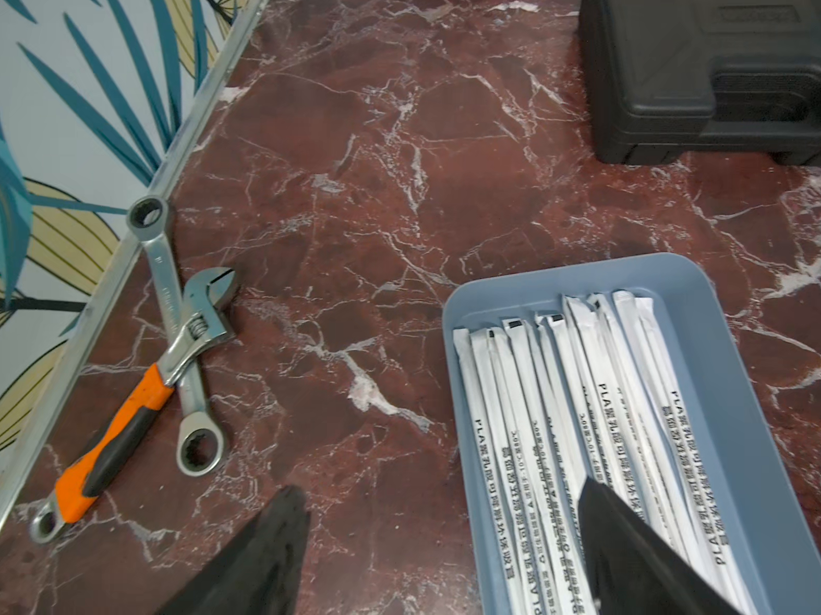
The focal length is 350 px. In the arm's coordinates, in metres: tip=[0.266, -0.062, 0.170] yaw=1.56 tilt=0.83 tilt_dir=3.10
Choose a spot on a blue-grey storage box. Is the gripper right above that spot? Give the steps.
Blue-grey storage box: pixel (775, 553)
Going straight down, the gripper lands at: (437, 463)
Error right in the image ≈ 0.203 m
Error up in the image ≈ -0.047 m
Image right, in the arm's axes = (cos(yaw), sin(yaw)) = (cos(1.56), sin(1.56)) = (0.011, 1.000)
Image up, in the arm's axes = (-sin(yaw), cos(yaw)) = (-1.000, 0.011)
Move = error right × image right + error up × image up = 0.203 × (0.011, 1.000) + (-0.047) × (-1.000, 0.011) = (0.049, 0.202) m
New position = tip + move = (0.266, -0.062) + (0.049, 0.202) = (0.315, 0.140) m
Length of the move = √(0.049² + 0.202²) = 0.208 m
Lined up (within 0.02 m)? 0.208 ≥ 0.02, so no
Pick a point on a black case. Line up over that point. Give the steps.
Black case: pixel (783, 73)
Going straight down, the gripper lands at: (437, 463)
Error right in the image ≈ 0.270 m
Error up in the image ≈ 0.265 m
Image right, in the arm's axes = (cos(yaw), sin(yaw)) = (cos(1.56), sin(1.56)) = (0.011, 1.000)
Image up, in the arm's axes = (-sin(yaw), cos(yaw)) = (-1.000, 0.011)
Move = error right × image right + error up × image up = 0.270 × (0.011, 1.000) + 0.265 × (-1.000, 0.011) = (-0.262, 0.273) m
New position = tip + move = (0.266, -0.062) + (-0.262, 0.273) = (0.004, 0.211) m
Length of the move = √((-0.262)² + 0.273²) = 0.378 m
Lined up before the move (within 0.02 m)? 0.378 ≥ 0.02, so no
